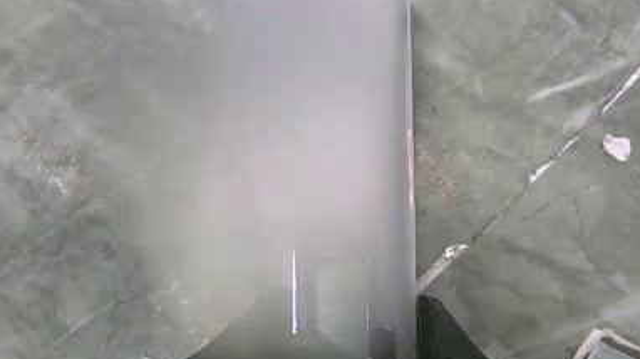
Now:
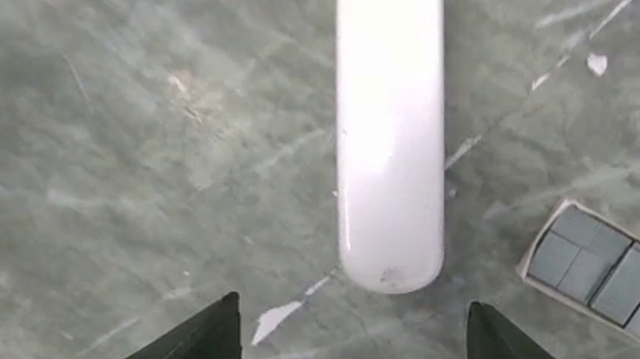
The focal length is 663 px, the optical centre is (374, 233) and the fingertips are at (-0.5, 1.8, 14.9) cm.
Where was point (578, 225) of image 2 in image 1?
out of view
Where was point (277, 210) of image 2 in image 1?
[176, 357]
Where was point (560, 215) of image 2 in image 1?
[589, 355]
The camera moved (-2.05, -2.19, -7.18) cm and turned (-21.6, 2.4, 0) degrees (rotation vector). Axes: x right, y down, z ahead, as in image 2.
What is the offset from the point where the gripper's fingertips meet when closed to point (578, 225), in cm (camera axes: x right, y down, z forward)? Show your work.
In image 1: out of view, so can't triangulate
Estimated depth ≈ 21.6 cm
Right of the camera = (x - centre x) * depth / focal length = (578 - 374) * 21.6 / 663 = 6.6 cm
Down from the camera = (y - centre y) * depth / focal length = (225 - 233) * 21.6 / 663 = -0.3 cm
From the fingertips = (right, down, depth) - fingertips = (6.6, -0.3, 21.6) - (-0.5, 1.8, 14.9) = (7.1, -2.1, 6.7) cm
Between the fingers? no
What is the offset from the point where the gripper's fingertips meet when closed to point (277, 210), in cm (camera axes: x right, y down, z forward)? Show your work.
In image 1: (176, 357)
Lens distortion: small
With the camera's turn undone = (176, 357) rotated by (21.6, -2.4, 0) degrees = (145, 104)
Parallax in x = 145 - 277 = -132 px
Pixels from centre = 145 - 374 = -229 px
Depth = (focal length * move right - pixels from centre * move ahead) / parallax = (663 * (-2.05) - (-229) * (-7.18)) / (-132) = (-1359.15 - 1644.22) / (-132) = -3003.37 / (-132) = 22.8 cm
Right of the camera = (x - centre x) * depth / focal length = (277 - 374) * 22.8 / 663 = -3.3 cm
Down from the camera = (y - centre y) * depth / focal length = (210 - 233) * 22.8 / 663 = -0.8 cm
From the fingertips = (right, down, depth) - fingertips = (-3.3, -0.8, 22.8) - (-0.5, 1.8, 14.9) = (-2.8, -2.6, 7.9) cm
Between the fingers? no
